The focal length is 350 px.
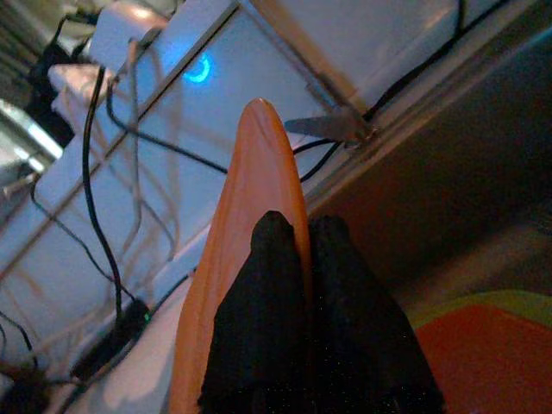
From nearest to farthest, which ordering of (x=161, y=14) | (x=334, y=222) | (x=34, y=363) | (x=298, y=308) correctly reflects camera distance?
(x=298, y=308) → (x=334, y=222) → (x=161, y=14) → (x=34, y=363)

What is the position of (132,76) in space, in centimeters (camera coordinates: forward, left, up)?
(36.8, 15.4, 13.5)

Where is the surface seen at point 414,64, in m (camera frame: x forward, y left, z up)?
(0.398, -0.161, 0.160)

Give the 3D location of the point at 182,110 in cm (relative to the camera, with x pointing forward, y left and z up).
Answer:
(41.7, 11.3, 11.0)

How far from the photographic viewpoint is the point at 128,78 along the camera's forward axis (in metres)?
0.371

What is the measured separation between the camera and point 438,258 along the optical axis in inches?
14.89

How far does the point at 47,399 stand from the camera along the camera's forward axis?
0.551 meters

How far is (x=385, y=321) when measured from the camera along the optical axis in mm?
61

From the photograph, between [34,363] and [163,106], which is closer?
[163,106]

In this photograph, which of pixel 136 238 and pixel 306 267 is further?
pixel 136 238

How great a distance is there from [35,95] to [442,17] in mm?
528

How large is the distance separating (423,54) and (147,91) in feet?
1.056

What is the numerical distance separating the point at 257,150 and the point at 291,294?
0.306 ft

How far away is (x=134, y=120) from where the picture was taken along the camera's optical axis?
15.59 inches

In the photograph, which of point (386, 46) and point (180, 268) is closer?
point (386, 46)

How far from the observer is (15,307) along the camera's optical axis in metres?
0.540

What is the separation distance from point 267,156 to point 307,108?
0.307 m

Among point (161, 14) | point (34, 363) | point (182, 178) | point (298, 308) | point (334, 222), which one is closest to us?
point (298, 308)

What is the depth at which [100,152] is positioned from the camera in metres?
0.418

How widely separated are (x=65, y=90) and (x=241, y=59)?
21.7 cm

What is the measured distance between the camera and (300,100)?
1.356ft

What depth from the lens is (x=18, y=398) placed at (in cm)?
55.6

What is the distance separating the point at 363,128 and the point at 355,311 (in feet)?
1.069
